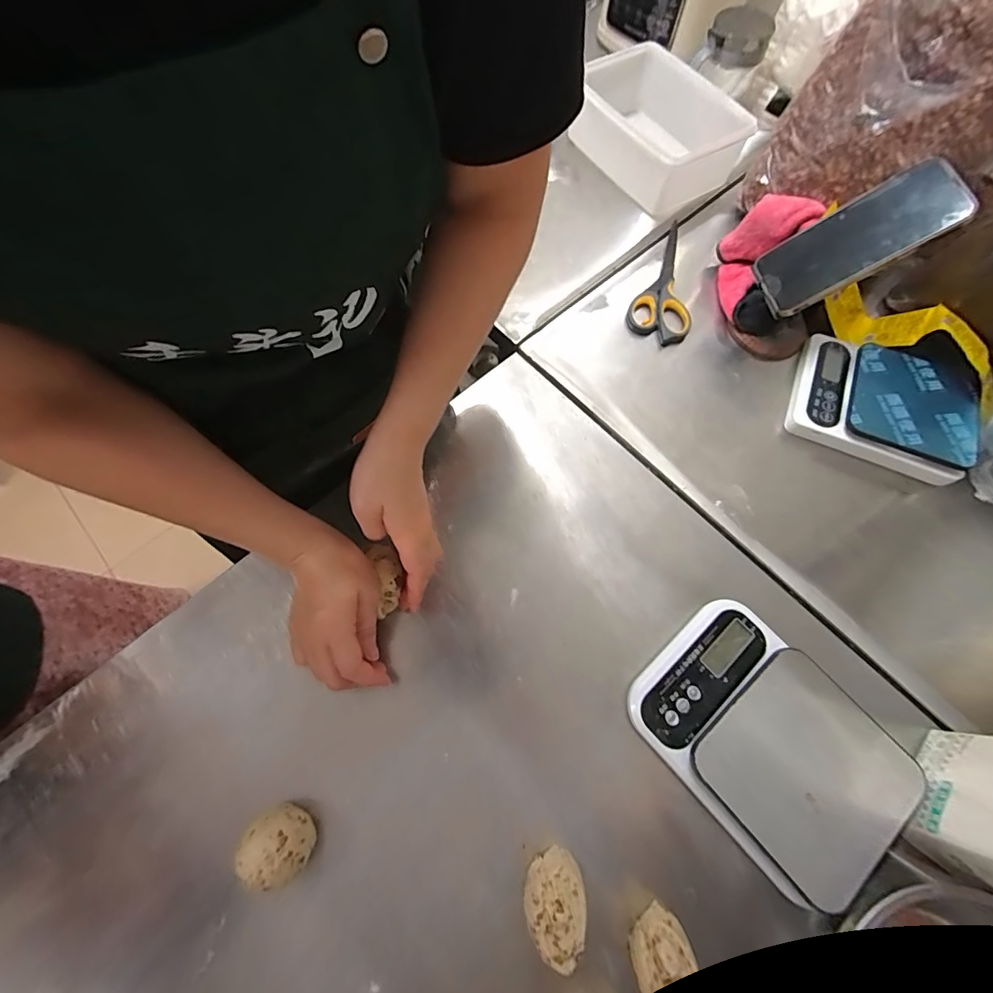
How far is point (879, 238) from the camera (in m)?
0.45
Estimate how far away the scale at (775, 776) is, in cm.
37.1
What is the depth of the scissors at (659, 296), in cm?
56.5
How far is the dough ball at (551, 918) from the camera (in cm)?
33.2
